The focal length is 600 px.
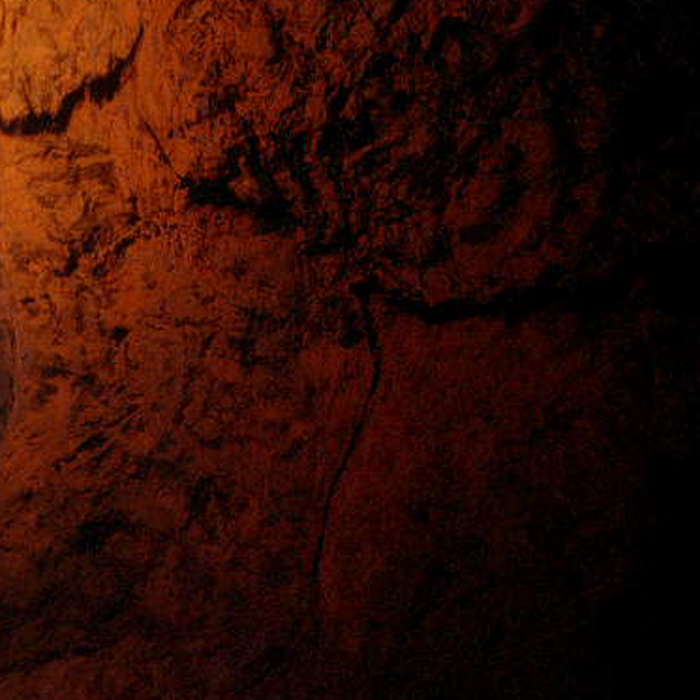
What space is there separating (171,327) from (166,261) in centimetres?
30

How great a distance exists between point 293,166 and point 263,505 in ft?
4.32

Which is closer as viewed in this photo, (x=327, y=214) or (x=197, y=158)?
(x=327, y=214)

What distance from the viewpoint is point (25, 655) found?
2.81m

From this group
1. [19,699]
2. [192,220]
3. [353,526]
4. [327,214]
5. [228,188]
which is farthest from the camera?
[19,699]

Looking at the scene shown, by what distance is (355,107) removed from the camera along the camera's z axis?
5.81ft

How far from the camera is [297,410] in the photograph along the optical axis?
2411 millimetres

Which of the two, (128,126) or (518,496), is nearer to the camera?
(518,496)

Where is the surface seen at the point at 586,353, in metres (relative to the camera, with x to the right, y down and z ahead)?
(0.57, 0.01, 1.44)

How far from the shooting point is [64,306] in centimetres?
310

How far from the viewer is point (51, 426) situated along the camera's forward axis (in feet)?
10.3

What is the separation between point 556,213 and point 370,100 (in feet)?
2.08

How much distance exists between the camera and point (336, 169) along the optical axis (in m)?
1.87

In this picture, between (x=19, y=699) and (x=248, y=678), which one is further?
(x=19, y=699)

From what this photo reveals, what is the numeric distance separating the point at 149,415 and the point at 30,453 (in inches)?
27.2

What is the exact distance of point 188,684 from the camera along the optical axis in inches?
92.6

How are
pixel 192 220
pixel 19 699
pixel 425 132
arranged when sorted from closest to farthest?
pixel 425 132, pixel 192 220, pixel 19 699

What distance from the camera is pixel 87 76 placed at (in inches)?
107

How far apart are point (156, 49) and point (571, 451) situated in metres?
1.84

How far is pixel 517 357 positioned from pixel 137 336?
2.04 metres

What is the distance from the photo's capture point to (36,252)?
3070mm

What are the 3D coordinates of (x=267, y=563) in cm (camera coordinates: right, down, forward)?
(-32, 85, 234)

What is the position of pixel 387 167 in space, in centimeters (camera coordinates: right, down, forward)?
(11, -52, 177)
